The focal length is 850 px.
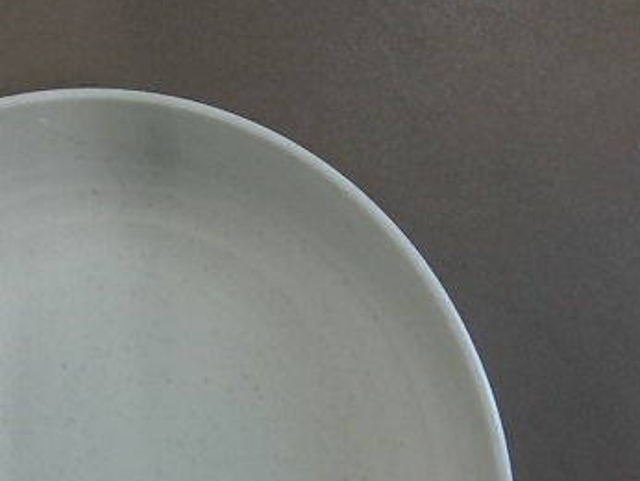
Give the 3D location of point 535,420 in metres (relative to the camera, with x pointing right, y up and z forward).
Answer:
(0.053, -0.044, 0.211)

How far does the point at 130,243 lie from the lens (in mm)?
226

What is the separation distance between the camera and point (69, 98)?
0.700ft

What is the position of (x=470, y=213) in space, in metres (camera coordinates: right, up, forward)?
(0.039, 0.007, 0.223)

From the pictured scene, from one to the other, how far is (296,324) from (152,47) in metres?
0.089

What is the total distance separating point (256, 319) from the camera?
219 millimetres

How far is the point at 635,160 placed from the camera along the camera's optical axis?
222 mm

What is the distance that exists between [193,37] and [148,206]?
0.050m

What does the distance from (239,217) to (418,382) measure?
0.064 meters

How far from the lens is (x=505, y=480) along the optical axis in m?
0.191

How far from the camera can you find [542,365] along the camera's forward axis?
0.214 m

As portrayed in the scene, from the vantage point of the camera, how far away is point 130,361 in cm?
21.9

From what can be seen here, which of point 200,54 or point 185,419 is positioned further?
point 200,54

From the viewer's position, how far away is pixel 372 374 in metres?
0.211

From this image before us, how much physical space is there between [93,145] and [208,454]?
0.281 feet

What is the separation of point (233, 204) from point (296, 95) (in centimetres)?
3.5

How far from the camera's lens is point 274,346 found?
21.7cm

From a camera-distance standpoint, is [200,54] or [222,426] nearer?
[222,426]

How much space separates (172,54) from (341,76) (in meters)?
0.048

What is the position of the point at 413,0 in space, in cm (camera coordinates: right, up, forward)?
(2.6, 6.6, 23.5)
